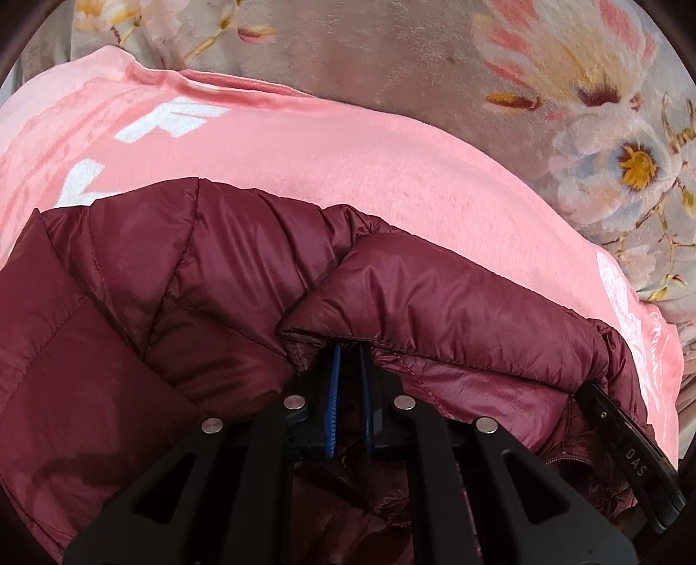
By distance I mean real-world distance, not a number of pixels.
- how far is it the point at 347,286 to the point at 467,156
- 20.8 cm
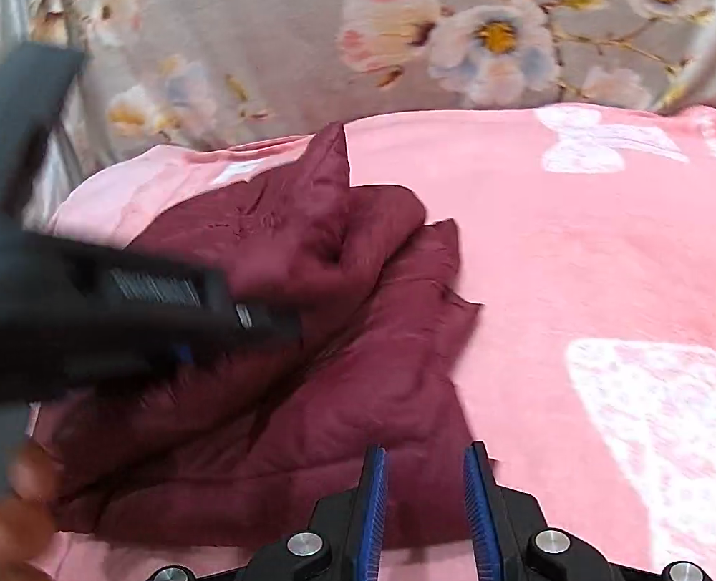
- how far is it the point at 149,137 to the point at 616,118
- 93.4 cm
